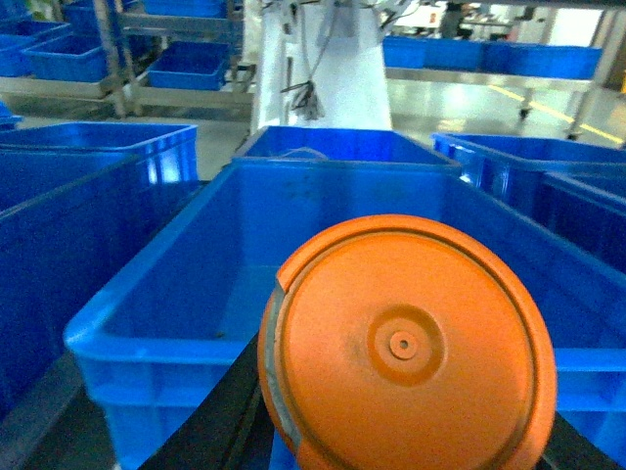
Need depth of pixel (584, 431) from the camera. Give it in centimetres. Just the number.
19.9
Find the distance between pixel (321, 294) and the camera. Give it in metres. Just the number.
0.064
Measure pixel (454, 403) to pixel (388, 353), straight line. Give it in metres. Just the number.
0.013
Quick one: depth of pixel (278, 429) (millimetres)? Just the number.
64
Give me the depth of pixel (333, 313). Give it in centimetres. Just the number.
6.4
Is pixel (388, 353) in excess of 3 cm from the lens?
Yes
